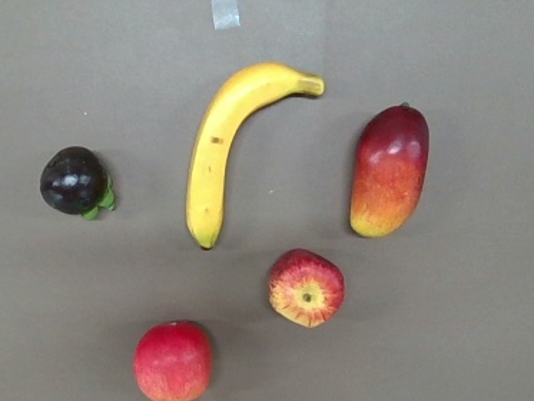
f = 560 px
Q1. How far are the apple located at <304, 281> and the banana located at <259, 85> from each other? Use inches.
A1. roughly 7.0 in

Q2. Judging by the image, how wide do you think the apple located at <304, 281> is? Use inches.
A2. roughly 2.7 in

